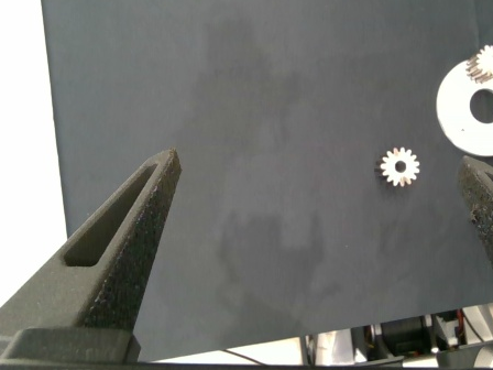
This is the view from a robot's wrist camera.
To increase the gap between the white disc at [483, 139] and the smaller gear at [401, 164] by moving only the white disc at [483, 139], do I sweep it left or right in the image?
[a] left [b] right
[b]
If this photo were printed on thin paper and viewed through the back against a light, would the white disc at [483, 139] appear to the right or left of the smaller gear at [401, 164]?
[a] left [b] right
[a]
